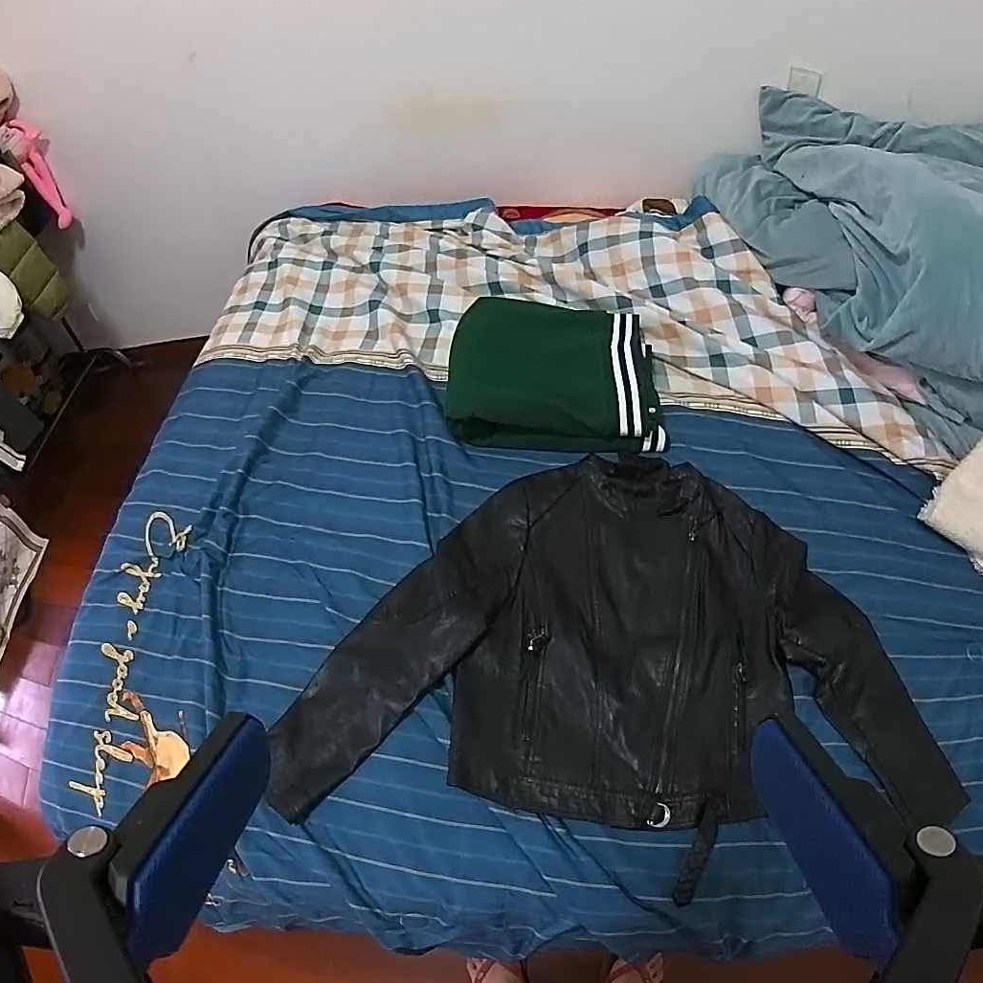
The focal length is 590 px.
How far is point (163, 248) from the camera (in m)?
1.330
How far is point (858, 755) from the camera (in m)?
0.603
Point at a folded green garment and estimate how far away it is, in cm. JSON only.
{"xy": [551, 373], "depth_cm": 83.7}
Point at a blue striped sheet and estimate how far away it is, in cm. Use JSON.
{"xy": [331, 488], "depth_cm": 83.9}
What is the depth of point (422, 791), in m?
0.616
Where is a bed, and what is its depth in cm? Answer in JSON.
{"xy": [934, 651], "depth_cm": 65.9}
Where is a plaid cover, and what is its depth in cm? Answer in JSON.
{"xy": [369, 287], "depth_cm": 106.2}
